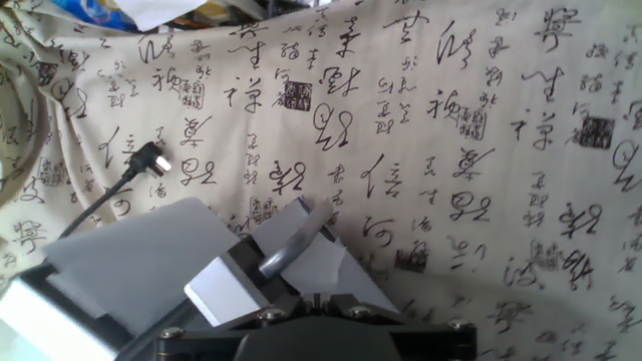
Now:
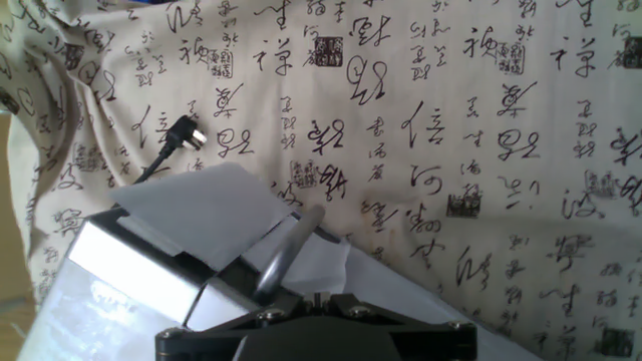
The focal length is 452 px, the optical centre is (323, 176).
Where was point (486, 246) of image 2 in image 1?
[429, 300]
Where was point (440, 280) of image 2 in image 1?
hidden
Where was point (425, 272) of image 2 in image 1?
hidden
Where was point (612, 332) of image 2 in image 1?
out of view
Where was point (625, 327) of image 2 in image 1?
out of view
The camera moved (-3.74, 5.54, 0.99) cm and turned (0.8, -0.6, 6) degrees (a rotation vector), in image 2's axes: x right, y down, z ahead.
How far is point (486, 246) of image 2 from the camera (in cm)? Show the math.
Same point in image 1: (429, 300)
Lens distortion: small
Corrected for the turn = (429, 300) rotated by (-0.8, 0.6, -6) degrees = (447, 295)
Parallax in y = 295 − 246 = 49 px
Pixels from centre = 295 − 176 = 119 px
Depth = (focal length × move down − pixels from centre × move ahead) ÷ parallax = (452 × 5.54 − 119 × 0.99) ÷ 49 = (2504.08 − 117.81) ÷ 49 = 2386.27 ÷ 49 = 48.7 cm
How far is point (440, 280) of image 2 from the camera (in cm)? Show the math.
Same point in image 1: hidden, so can't triangulate
Estimated depth ≈ 48.5 cm
